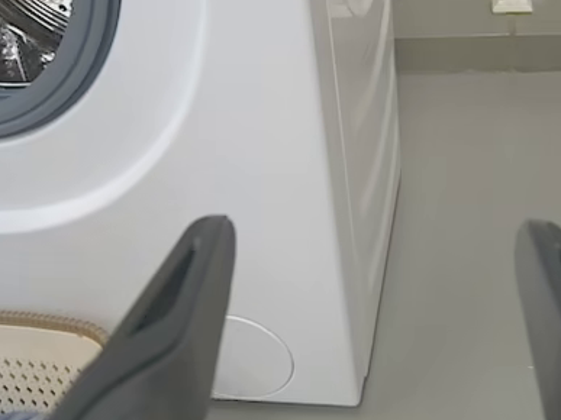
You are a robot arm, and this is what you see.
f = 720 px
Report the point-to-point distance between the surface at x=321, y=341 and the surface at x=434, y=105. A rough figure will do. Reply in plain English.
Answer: The 3D distance between the surface at x=321, y=341 and the surface at x=434, y=105 comes to 25 inches.
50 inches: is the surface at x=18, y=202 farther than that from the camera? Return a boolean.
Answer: False
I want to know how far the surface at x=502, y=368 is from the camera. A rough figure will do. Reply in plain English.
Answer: In camera coordinates, the surface at x=502, y=368 has a depth of 28 inches.
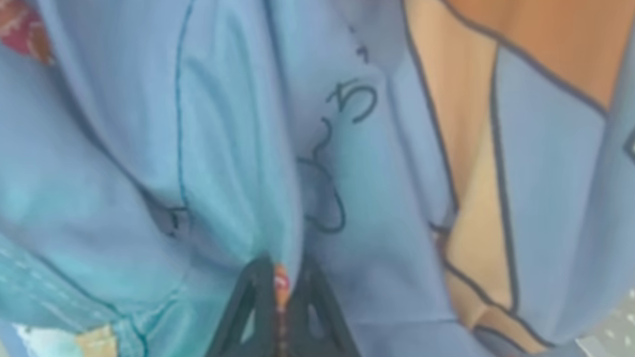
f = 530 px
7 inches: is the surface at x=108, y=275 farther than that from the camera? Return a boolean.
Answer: False
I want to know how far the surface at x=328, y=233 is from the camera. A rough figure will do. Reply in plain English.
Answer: In camera coordinates, the surface at x=328, y=233 has a depth of 3 inches.
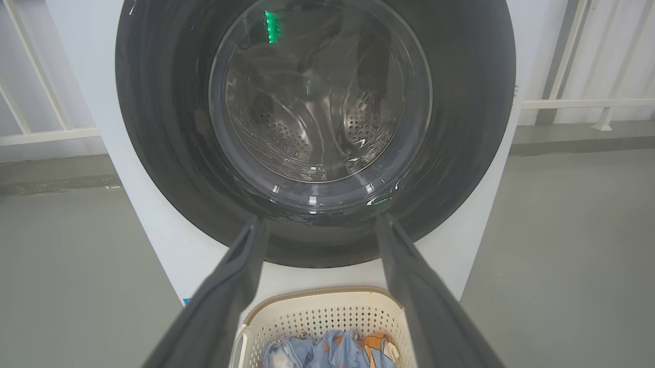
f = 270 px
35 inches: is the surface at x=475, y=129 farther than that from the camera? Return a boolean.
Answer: False
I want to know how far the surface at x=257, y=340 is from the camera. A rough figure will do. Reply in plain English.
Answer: In camera coordinates, the surface at x=257, y=340 has a depth of 19 inches.
